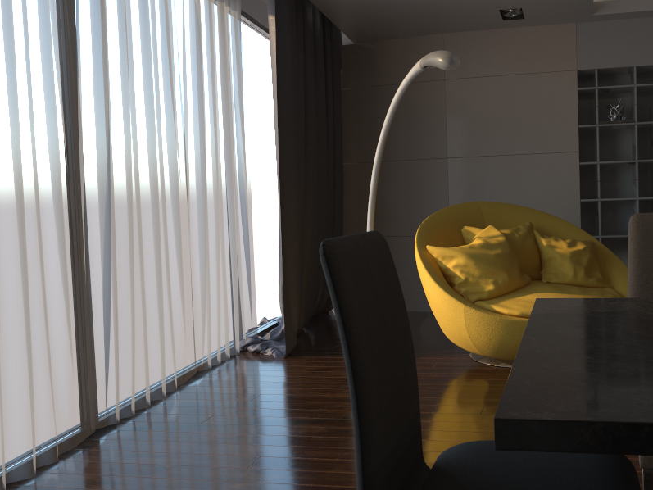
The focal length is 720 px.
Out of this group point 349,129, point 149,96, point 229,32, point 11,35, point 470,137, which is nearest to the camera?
point 11,35

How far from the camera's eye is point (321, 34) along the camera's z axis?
19.6 ft

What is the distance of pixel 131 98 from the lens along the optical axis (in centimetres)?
382

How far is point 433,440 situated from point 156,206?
6.35ft

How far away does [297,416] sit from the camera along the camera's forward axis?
140 inches

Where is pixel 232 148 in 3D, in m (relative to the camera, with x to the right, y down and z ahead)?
(-0.63, -0.65, 5.03)

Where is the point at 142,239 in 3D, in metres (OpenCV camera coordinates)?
(-0.93, -0.03, 3.87)

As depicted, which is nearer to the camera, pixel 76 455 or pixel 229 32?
pixel 76 455

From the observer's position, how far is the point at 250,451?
3.12 meters

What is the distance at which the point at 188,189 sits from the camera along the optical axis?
4442 millimetres

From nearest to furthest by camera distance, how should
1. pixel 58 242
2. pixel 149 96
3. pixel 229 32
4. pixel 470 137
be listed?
pixel 58 242 < pixel 149 96 < pixel 229 32 < pixel 470 137

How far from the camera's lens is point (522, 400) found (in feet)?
3.04

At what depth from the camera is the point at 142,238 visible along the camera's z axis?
397 cm

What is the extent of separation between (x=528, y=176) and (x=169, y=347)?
11.4 feet

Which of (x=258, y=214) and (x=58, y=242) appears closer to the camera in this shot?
(x=58, y=242)

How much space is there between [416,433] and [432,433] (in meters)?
1.67

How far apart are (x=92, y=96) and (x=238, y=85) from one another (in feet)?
6.04

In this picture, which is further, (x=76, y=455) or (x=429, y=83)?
(x=429, y=83)

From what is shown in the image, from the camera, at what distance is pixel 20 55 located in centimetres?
302

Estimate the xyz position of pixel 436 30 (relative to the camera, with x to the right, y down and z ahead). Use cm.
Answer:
(96, -187, 620)

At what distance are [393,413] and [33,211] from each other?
2.16 m

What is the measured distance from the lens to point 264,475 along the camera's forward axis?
2820 mm

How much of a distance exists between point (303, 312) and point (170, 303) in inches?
70.8
